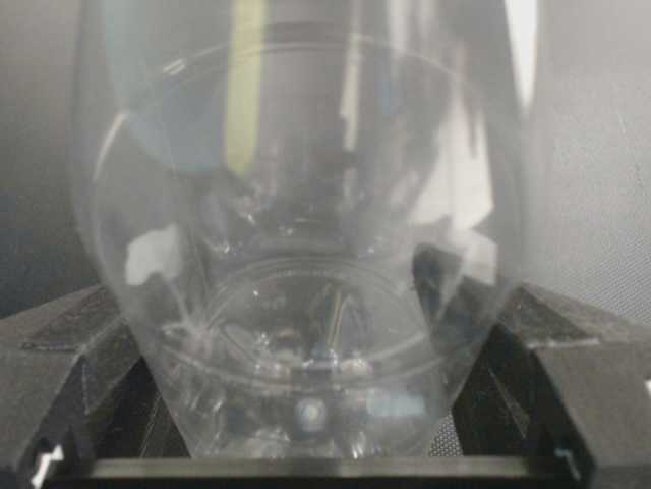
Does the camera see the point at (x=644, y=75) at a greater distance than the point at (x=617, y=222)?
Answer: Yes.
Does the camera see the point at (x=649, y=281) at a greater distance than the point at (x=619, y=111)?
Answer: No.
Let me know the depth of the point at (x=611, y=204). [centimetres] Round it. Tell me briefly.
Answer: Looks like 17 centimeters.
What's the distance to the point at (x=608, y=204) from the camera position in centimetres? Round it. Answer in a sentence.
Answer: I'd estimate 17 centimeters.
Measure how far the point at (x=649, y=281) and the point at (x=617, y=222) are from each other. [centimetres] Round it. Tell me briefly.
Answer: Around 2 centimeters.
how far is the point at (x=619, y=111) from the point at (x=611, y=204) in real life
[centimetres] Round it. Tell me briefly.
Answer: Straight line: 3 centimeters.
